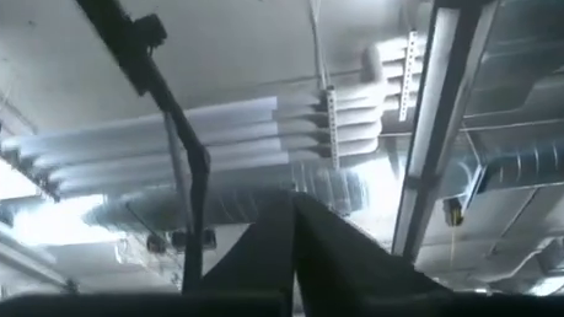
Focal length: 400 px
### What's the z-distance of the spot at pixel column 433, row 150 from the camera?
7.2 ft

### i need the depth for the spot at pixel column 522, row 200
11.9 ft

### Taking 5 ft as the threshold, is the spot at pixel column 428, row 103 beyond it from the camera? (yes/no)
Yes

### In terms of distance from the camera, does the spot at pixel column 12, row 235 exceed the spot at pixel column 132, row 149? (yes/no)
Yes

